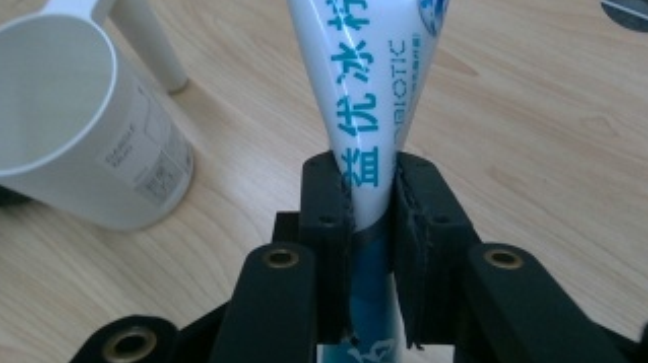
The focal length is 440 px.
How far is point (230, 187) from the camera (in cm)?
25.3
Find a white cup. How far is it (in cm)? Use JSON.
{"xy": [53, 124], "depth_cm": 22.6}
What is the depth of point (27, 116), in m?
0.213
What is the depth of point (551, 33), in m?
0.276
